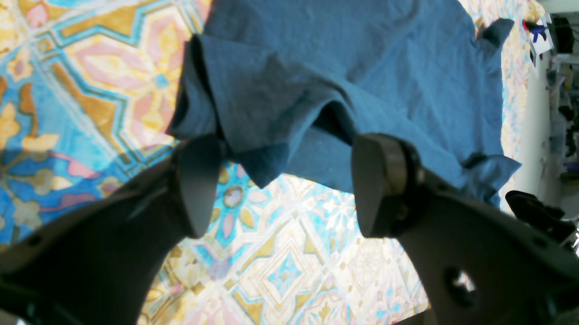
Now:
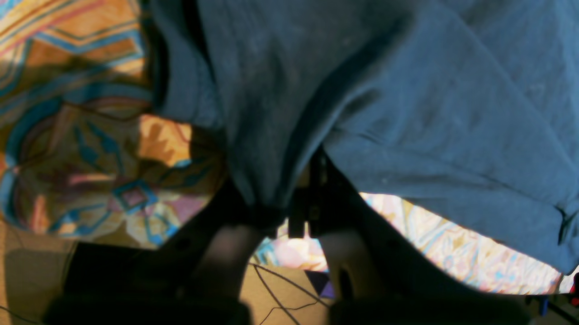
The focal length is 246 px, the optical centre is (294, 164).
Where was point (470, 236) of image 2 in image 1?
[331, 304]
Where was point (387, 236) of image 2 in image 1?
on the gripper
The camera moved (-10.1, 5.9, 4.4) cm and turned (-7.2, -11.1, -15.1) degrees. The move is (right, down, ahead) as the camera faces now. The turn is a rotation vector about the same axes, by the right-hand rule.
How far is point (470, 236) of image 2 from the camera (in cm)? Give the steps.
In image 1: (331, 304)
Lens distortion: small
Corrected for the turn = (331, 304) rotated by (7.2, 11.1, 15.1) degrees = (344, 280)
Parallax in x = 344 − 470 = -126 px
Pixels from centre = 344 − 294 = 50 px
Depth = (focal length × move right − pixels from centre × move ahead) ÷ parallax = (246 × (-10.1) − 50 × 4.4) ÷ (-126) = (-2484.6 − 220) ÷ (-126) = -2704.6 ÷ (-126) = 21.5 cm
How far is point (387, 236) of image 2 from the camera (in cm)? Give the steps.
In image 1: it moves with the camera, so can't triangulate
Depth by eye ≈ 6.6 cm
